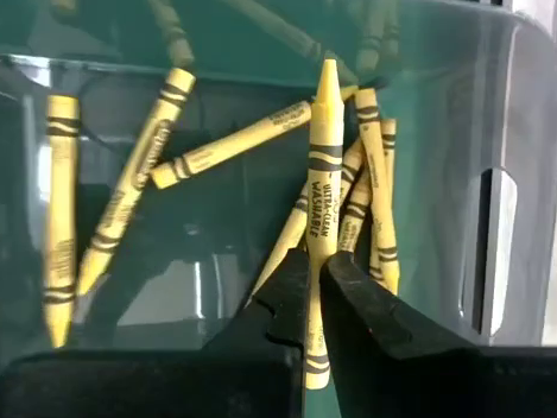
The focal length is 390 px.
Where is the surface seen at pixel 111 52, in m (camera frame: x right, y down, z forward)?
(-0.058, -0.054, 0.134)

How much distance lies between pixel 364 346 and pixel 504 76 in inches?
3.69

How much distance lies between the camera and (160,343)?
164 mm

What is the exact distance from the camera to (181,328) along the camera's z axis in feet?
0.544

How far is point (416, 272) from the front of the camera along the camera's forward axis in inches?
6.65

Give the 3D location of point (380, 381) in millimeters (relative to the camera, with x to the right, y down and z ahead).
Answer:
(17, 29, 63)

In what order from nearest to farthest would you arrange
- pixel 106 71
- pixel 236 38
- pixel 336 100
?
pixel 336 100
pixel 236 38
pixel 106 71

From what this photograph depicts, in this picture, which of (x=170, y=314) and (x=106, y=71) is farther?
(x=170, y=314)

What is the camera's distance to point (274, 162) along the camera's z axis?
0.542 ft

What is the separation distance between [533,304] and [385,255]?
0.063 metres

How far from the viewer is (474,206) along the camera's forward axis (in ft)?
0.450

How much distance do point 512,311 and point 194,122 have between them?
0.434ft

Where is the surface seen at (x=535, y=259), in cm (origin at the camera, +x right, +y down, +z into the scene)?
(7.9, 1.6, 11.6)

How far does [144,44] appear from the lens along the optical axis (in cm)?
12.7

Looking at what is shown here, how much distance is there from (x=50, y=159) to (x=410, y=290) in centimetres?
15.5

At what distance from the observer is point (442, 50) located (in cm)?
11.9

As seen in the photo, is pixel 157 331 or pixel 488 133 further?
pixel 157 331

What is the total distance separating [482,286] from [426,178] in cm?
6.0

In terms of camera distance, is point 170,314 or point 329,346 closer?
point 329,346

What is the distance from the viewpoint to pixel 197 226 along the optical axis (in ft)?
0.527

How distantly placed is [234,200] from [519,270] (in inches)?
4.20

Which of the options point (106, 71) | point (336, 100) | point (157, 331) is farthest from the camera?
point (157, 331)

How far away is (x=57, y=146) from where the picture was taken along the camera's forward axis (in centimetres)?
13.7
